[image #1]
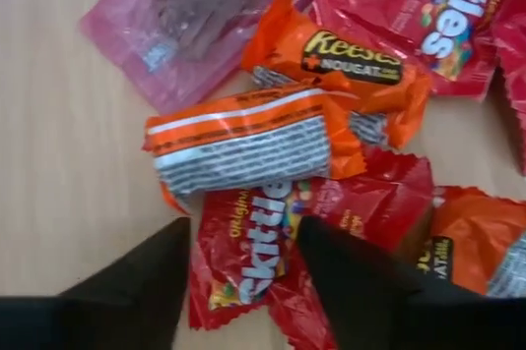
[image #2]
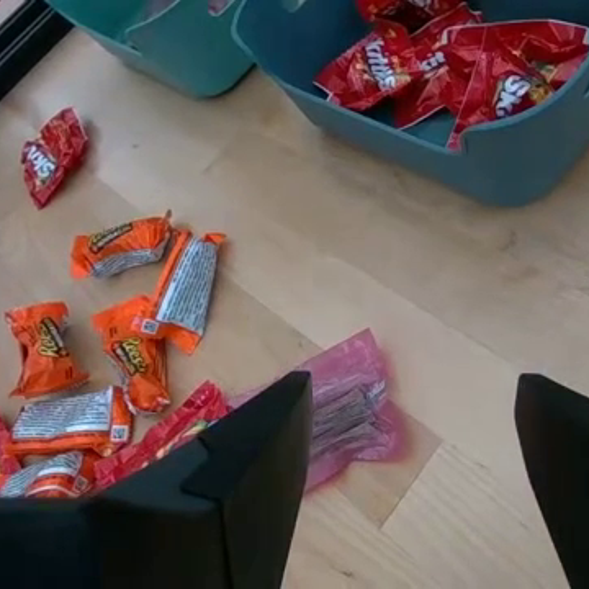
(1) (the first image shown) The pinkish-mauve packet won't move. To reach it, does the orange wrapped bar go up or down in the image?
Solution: Up
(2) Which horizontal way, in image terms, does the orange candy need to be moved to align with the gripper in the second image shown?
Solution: Right
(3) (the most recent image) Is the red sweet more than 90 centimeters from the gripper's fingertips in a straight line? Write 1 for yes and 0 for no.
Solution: 0
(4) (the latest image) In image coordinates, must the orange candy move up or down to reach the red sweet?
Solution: Up
